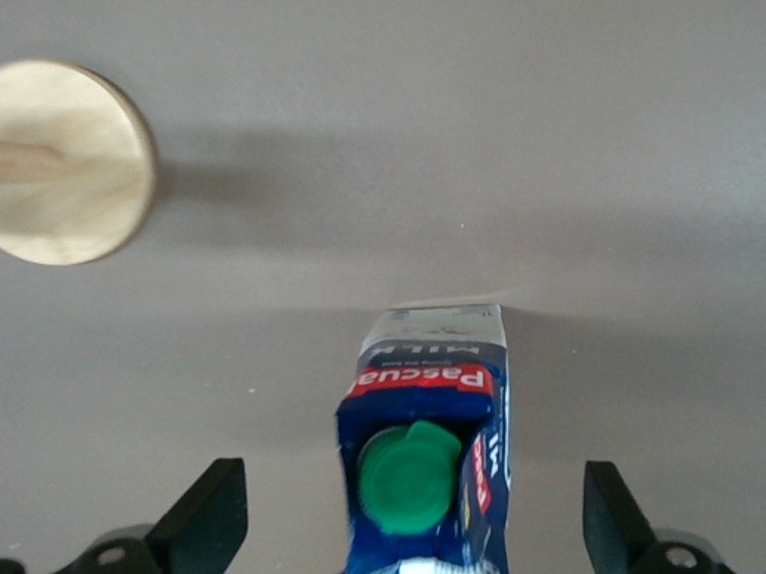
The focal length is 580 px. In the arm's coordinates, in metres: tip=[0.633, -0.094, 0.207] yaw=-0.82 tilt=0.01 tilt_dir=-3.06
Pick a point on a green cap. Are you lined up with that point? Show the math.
Green cap: at (405, 476)
Where the gripper would land: (417, 477)
Gap right in the picture ≈ -0.004 m
Gap up in the picture ≈ 0.001 m
Picture right, in the arm's axes = (cos(yaw), sin(yaw)) = (cos(-0.82), sin(-0.82)) = (0.682, -0.731)
Picture up, in the arm's axes = (-sin(yaw), cos(yaw)) = (0.731, 0.682)
Move = gap right × picture right + gap up × picture up = -0.004 × (0.682, -0.731) + 0.001 × (0.731, 0.682) = (-0.002, 0.004) m
New position = tip + move = (0.633, -0.094) + (-0.002, 0.004) = (0.631, -0.090) m
Distance to move = √((-0.002)² + 0.004²) = 0.004 m
Lined up (within 0.02 m)? 0.004 < 0.02, so yes
